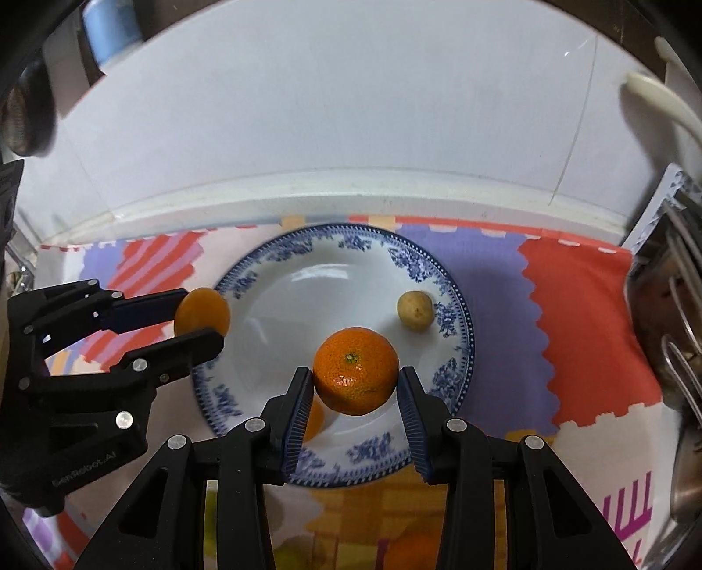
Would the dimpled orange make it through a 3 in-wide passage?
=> yes
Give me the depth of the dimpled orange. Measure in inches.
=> 4.4 in
